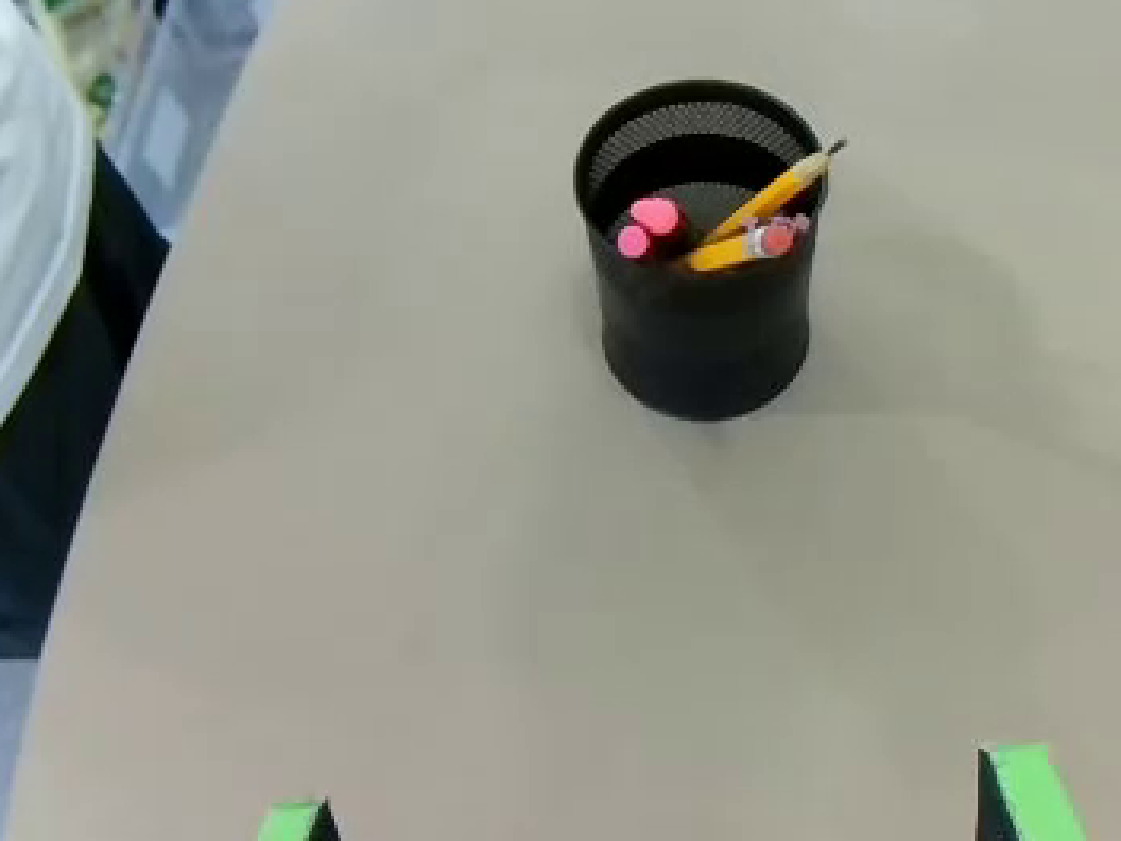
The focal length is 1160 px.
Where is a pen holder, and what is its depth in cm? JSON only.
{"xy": [699, 345], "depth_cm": 39.2}
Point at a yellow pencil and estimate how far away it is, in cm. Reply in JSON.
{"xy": [785, 189], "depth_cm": 34.3}
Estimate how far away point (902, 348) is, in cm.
44.9
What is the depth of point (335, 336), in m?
0.469
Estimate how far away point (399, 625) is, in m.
0.418
